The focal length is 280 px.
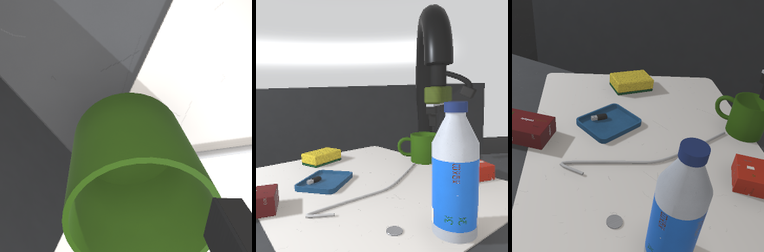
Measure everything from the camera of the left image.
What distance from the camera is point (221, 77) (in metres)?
0.188

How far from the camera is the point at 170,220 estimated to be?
0.581 feet

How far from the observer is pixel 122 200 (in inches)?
7.93

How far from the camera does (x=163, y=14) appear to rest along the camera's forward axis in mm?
169

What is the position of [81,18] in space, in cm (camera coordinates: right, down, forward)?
(-2.6, -6.4, 16.5)

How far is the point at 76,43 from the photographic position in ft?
0.562

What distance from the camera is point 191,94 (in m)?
0.192

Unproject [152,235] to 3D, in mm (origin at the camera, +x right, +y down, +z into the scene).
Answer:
(15, 65, 174)

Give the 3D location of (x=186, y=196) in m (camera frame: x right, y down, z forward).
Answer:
(0.036, 0.042, 0.177)

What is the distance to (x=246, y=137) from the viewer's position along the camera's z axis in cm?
21.1

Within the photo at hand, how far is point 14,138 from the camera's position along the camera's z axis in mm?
722

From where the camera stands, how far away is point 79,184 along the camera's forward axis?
124mm
